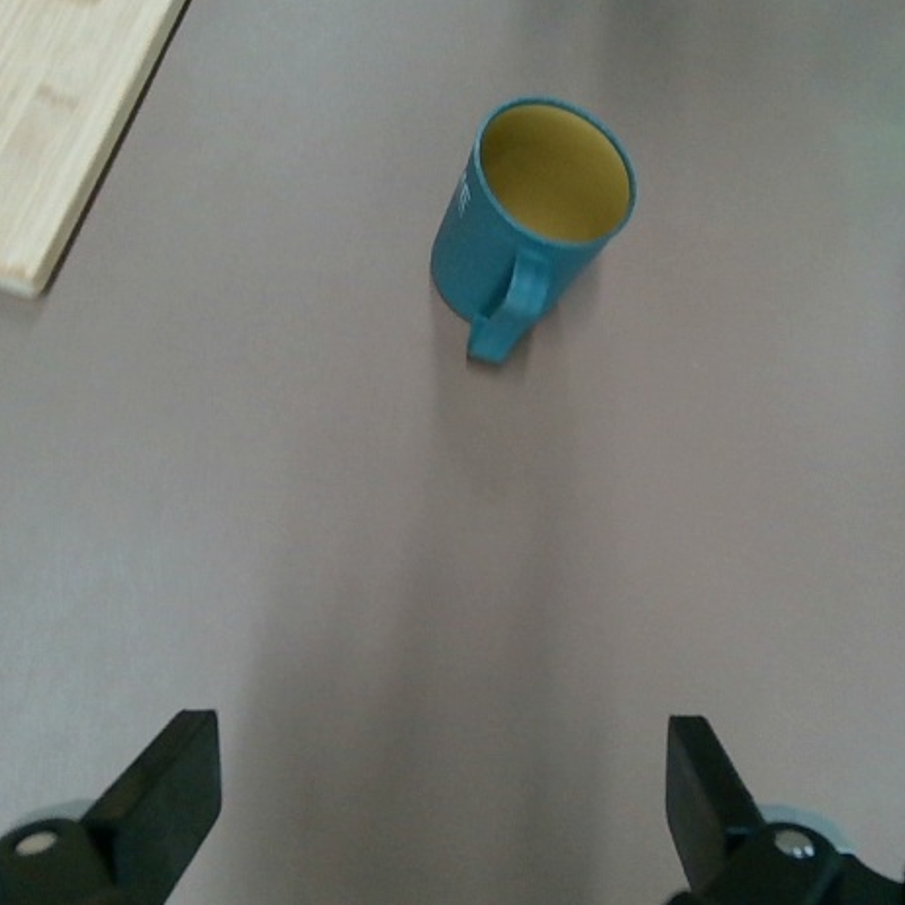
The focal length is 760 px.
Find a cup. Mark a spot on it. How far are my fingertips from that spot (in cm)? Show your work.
Where the fingertips would meet: at (446, 730), depth ≈ 16.4 cm
Cup: at (547, 189), depth ≈ 39.4 cm
Forward = object depth - fingertip depth = 39.4 - 16.4 = 23.0 cm
Right of the fingertips ≈ 3.8 cm
Down from the fingertips ≈ -19.4 cm
Distance = sqrt(forward^2 + right^2 + down^2) = sqrt(23.0^2 + 3.8^2 + (-19.4)^2) = 30.3 cm
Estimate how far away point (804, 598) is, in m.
0.425
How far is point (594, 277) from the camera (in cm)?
45.1
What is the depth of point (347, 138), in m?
0.428
